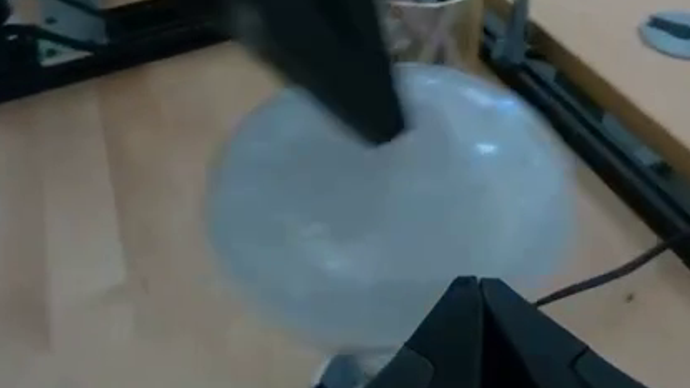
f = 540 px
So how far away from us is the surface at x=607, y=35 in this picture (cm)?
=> 45.1 cm.
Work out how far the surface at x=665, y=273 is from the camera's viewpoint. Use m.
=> 0.292 m.
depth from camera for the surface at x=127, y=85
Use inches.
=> 18.7 in.
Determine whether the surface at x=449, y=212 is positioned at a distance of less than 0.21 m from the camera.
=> Yes.
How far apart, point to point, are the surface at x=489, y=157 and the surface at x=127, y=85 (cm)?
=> 39.8 cm.
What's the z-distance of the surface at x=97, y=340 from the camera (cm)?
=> 31.6 cm.
